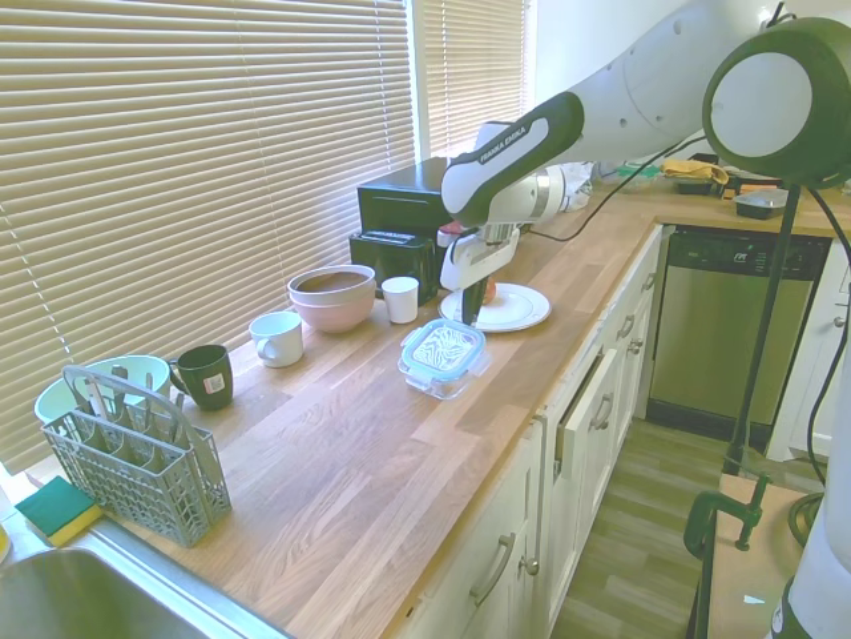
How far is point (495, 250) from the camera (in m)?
0.895
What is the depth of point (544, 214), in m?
0.737
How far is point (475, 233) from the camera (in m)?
0.832
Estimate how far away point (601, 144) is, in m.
0.543
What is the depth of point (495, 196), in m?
0.663
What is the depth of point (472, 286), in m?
0.903
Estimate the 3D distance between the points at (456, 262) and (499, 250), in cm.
12.5
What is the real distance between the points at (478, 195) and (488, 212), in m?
0.036
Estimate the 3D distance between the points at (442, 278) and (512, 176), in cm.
25.6
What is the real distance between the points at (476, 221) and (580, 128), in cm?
19.5
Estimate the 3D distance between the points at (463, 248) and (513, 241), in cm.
16.3
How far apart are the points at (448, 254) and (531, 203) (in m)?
0.162
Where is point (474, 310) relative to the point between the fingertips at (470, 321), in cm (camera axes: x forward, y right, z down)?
-3.0, 0.5, -1.9
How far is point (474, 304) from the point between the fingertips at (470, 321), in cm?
4.9
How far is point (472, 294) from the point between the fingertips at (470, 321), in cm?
6.7
